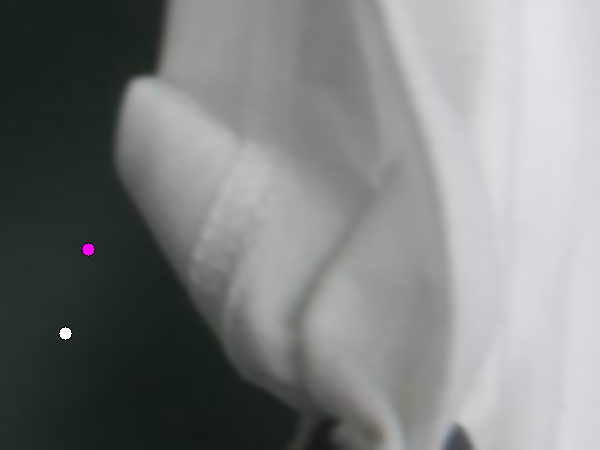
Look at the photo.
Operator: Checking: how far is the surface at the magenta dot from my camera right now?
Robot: 33.8 cm
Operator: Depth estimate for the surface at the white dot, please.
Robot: 33.5 cm
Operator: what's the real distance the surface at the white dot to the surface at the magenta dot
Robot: 2.9 cm
